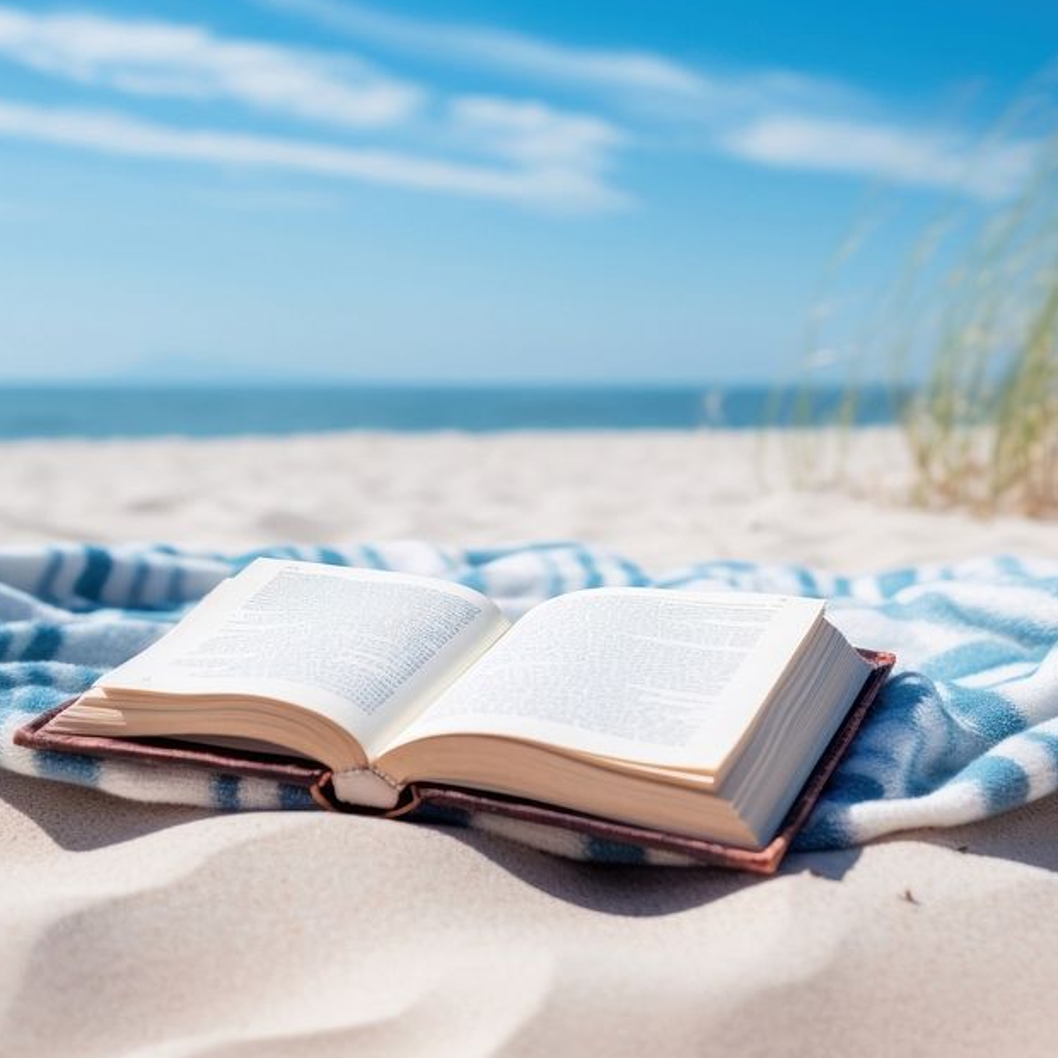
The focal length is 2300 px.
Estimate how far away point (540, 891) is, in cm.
75.5
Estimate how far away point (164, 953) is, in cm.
72.0
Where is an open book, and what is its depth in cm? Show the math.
Location: (502, 697)
Edge pixels: (45, 724), (850, 710)
Size in the image = sqrt((850 - 45)^2 + (724 - 710)^2) = 805 px
True size: about 27.6 cm
Depth = focal length * true size / size in the image = 2300 * 27.6 / 805 = 78.9 cm
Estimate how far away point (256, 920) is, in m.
0.735
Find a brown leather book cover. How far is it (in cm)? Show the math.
Location: (471, 799)
Edge pixels: (14, 738), (813, 806)
Size in the image = sqrt((813 - 14)^2 + (806 - 738)^2) = 802 px
True size: about 27.4 cm
Depth = focal length * true size / size in the image = 2300 * 27.4 / 802 = 78.6 cm
